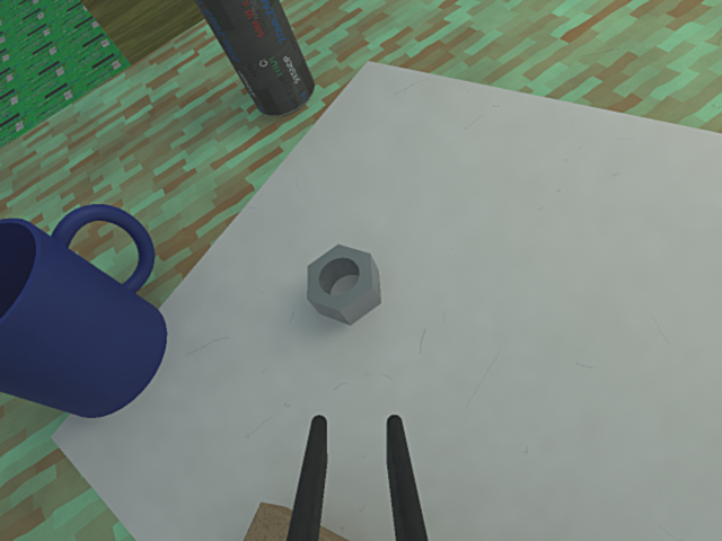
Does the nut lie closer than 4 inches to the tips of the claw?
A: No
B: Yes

A: No

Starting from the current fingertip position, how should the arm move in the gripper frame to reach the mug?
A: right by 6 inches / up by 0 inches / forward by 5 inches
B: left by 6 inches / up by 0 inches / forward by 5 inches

B: left by 6 inches / up by 0 inches / forward by 5 inches

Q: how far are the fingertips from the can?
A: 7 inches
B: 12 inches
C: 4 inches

B: 12 inches

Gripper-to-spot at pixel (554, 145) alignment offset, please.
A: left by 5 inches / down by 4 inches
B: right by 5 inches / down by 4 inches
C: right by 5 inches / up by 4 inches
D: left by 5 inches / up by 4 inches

C: right by 5 inches / up by 4 inches

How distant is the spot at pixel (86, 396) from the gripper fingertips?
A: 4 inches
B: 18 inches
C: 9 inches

C: 9 inches

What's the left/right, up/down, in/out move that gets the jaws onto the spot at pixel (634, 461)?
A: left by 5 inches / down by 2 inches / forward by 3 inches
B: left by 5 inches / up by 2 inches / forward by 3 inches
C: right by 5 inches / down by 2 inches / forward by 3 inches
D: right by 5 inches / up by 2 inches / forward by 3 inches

C: right by 5 inches / down by 2 inches / forward by 3 inches

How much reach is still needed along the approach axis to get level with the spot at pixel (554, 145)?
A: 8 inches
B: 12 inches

A: 8 inches

